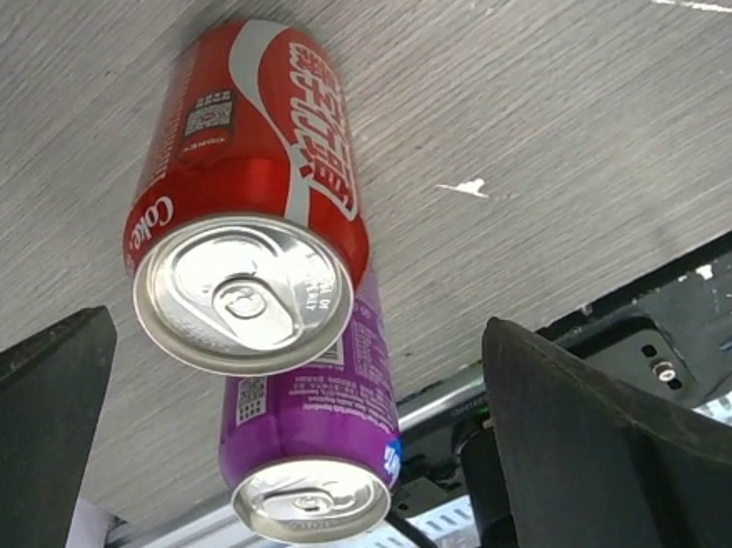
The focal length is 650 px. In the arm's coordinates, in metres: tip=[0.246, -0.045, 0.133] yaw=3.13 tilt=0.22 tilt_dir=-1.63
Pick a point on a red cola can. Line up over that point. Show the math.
Red cola can: pixel (244, 235)
Spot straight below the gripper: (295, 272)
Error right in the picture ≈ -0.012 m
Error up in the picture ≈ 0.011 m
Picture right, in the arm's axes = (cos(yaw), sin(yaw)) = (cos(3.13), sin(3.13)) = (-1.000, 0.012)
Picture up, in the arm's axes = (-sin(yaw), cos(yaw)) = (-0.012, -1.000)
Move = error right × picture right + error up × picture up = -0.012 × (-1.000, 0.012) + 0.011 × (-0.012, -1.000) = (0.012, -0.011) m
Target = tip + move = (0.246, -0.045) + (0.012, -0.011) = (0.258, -0.056) m
Distance to move = √(0.012² + (-0.011)²) = 0.016 m
Lined up before moving (within 0.02 m)? 0.016 < 0.02, so yes
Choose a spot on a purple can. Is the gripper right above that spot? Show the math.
Purple can: pixel (310, 447)
Spot straight below the gripper: (295, 272)
Error right in the picture ≈ 0.005 m
Error up in the picture ≈ -0.078 m
Picture right, in the arm's axes = (cos(yaw), sin(yaw)) = (cos(3.13), sin(3.13)) = (-1.000, 0.012)
Picture up, in the arm's axes = (-sin(yaw), cos(yaw)) = (-0.012, -1.000)
Move = error right × picture right + error up × picture up = 0.005 × (-1.000, 0.012) + (-0.078) × (-0.012, -1.000) = (-0.004, 0.078) m
Target = tip + move = (0.246, -0.045) + (-0.004, 0.078) = (0.242, 0.033) m
Distance to move = √((-0.004)² + 0.078²) = 0.078 m
Lined up (within 0.02 m)? 0.078 ≥ 0.02, so no
